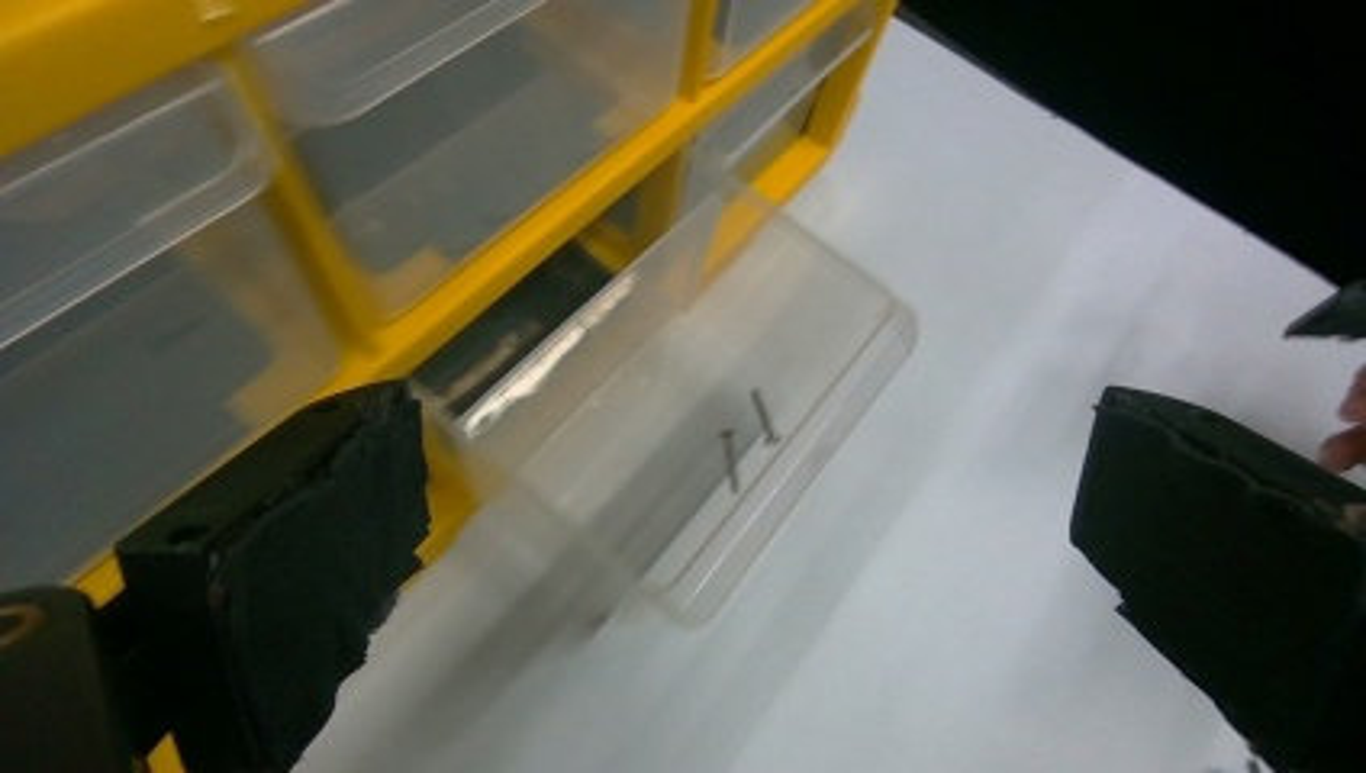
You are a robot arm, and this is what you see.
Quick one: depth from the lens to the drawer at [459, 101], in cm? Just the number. 14.0
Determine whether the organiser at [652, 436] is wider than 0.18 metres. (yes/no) No
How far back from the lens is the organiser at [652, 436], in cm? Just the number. 29.4
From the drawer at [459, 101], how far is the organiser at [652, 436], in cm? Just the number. 17.5
